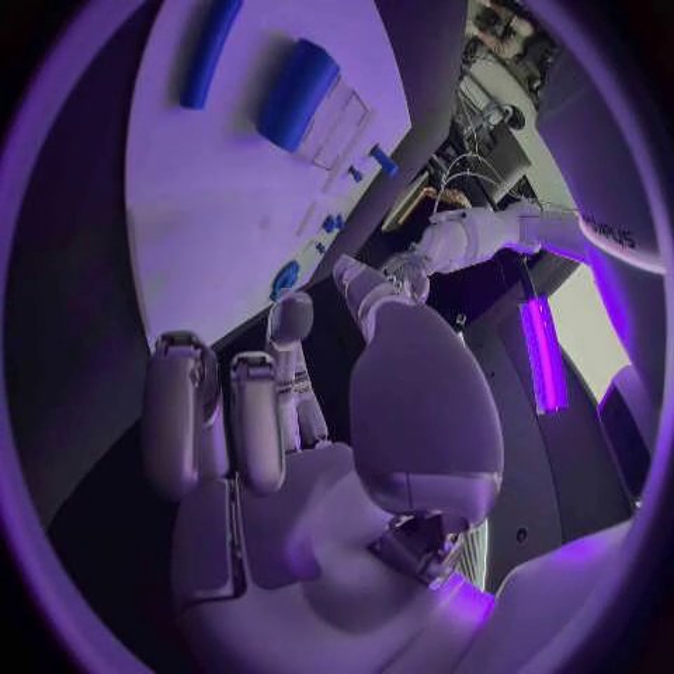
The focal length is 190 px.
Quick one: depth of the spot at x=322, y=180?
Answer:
Close to 21.2 cm.
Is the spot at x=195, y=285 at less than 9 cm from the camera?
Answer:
no
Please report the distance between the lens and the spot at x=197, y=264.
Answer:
It's about 14.2 cm away.
